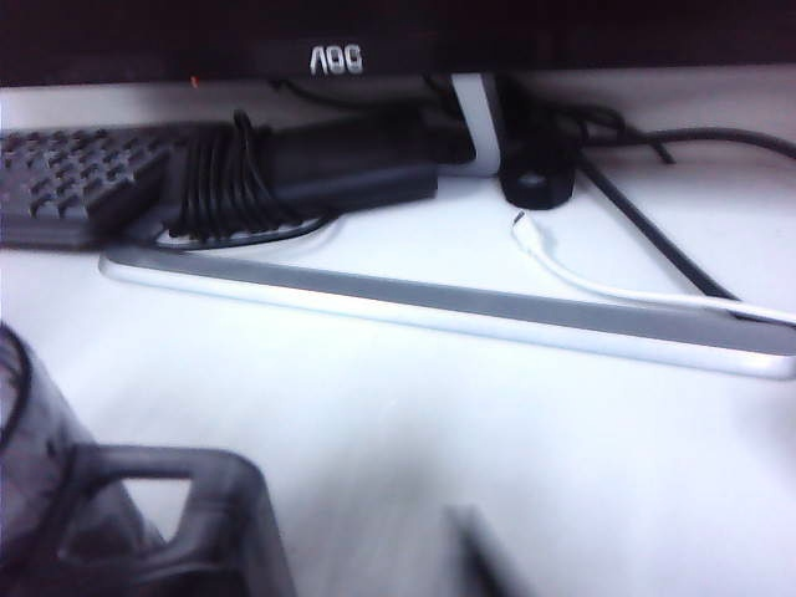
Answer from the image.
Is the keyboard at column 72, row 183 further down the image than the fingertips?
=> No.
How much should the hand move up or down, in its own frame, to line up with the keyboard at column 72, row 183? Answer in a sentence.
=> For the arm to point straight at the keyboard at column 72, row 183, its up/down shift in the tool frame is 3.3 cm down.
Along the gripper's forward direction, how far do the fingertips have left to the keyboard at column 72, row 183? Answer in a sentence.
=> Only counting the approach direction, the keyboard at column 72, row 183 is forward of the fingertip plane by 24.4 cm.
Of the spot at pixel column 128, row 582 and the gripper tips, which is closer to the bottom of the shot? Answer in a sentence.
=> The spot at pixel column 128, row 582 is nearer the bottom of the shot than the gripper tips.
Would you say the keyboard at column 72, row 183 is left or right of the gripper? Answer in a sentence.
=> With respect to the fingers, the keyboard at column 72, row 183 is located on the left.
